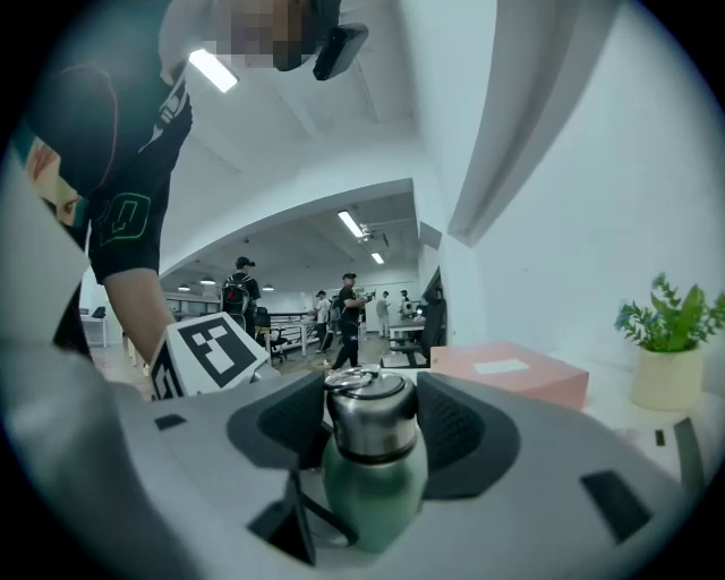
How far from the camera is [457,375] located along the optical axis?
249 millimetres

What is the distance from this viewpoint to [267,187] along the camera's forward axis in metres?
2.006

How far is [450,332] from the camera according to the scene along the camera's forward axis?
1.200 metres

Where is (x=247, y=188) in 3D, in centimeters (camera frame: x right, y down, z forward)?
(-192.2, -158.8, 215.8)

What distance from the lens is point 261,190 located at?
2043 mm

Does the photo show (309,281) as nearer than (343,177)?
No

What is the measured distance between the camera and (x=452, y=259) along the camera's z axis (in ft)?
3.771

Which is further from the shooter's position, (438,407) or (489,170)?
(489,170)

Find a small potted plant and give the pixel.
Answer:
(671, 352)

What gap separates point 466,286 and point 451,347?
0.797 metres

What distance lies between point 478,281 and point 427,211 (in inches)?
26.32

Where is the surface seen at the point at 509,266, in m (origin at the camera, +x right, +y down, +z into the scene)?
(0.637, -0.098, 0.645)

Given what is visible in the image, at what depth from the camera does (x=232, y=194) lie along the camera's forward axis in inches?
89.43

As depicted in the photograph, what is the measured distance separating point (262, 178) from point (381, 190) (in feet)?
6.226

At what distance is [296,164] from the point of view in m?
1.884

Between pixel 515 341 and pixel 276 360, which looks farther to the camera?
pixel 276 360

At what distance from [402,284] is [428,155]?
374.8cm

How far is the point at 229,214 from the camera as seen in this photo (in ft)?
7.345
